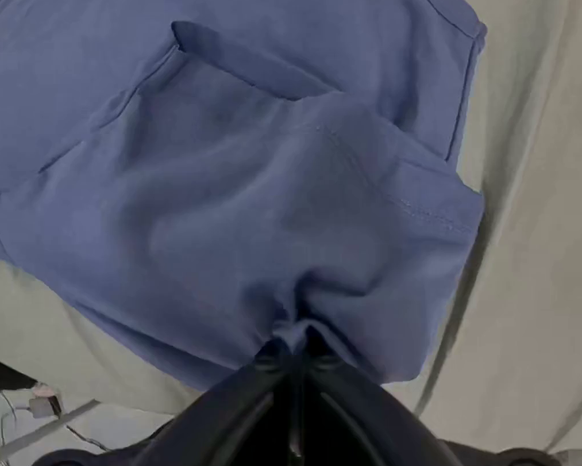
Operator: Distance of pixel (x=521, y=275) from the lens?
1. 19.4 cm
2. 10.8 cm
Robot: 2
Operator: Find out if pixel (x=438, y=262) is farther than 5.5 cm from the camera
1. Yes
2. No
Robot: 1
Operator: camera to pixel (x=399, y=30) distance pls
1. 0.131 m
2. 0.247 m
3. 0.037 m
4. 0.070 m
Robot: 1
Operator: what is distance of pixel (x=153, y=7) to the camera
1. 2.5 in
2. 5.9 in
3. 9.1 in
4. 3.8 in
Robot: 2
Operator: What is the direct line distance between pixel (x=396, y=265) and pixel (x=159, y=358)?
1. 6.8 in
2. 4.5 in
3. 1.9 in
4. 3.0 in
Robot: 2
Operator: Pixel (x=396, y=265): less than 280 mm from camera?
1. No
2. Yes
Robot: 2
